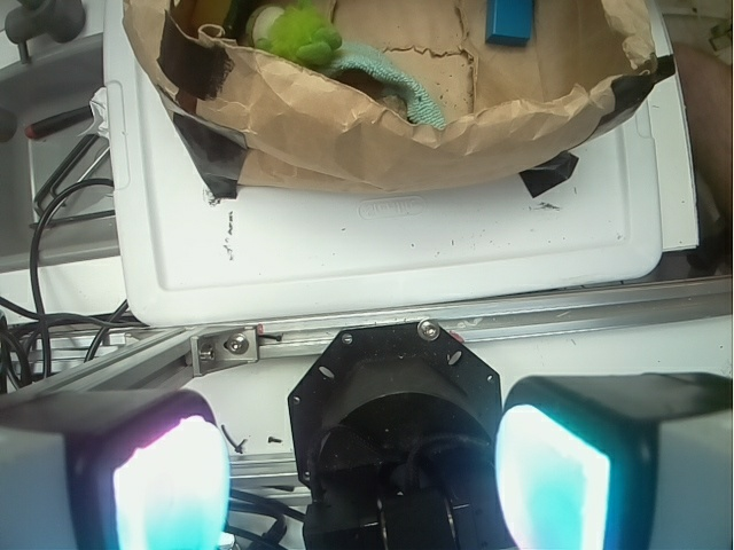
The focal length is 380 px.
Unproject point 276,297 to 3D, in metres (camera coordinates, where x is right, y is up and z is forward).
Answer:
(-0.062, -0.015, 0.327)

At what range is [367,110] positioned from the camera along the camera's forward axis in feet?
0.572

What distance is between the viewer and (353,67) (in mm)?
256

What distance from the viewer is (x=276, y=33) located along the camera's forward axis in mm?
255

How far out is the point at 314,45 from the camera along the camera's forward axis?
24.7cm

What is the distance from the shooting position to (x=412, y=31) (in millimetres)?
288

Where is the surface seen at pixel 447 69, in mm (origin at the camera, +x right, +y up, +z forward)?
(77, 164, 287)

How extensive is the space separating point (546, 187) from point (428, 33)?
0.154 metres

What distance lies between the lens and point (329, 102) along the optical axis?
0.178 meters

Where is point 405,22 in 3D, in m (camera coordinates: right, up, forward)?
(0.045, 0.203, 0.287)

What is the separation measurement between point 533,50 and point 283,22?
0.609ft

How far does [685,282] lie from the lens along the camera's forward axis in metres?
0.309

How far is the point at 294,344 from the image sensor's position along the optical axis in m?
0.334

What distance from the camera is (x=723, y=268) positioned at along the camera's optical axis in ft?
1.006
